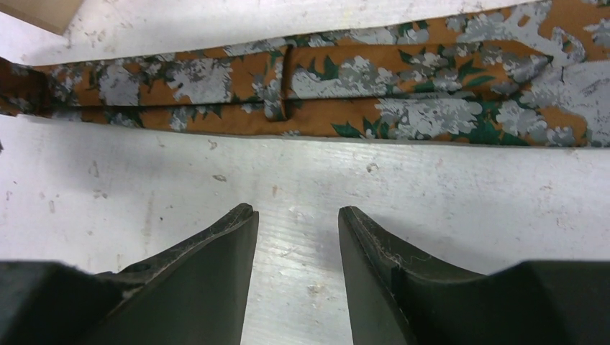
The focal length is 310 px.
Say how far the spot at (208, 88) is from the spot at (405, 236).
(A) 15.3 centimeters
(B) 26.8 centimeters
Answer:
A
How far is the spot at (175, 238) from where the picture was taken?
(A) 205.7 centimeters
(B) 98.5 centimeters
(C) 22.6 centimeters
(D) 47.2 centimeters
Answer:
C
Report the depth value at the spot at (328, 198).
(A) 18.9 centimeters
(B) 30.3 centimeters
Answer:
A
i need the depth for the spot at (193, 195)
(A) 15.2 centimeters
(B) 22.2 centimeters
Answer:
B
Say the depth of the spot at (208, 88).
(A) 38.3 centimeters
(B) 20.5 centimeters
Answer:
B
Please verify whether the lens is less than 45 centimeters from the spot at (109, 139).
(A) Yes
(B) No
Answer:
A
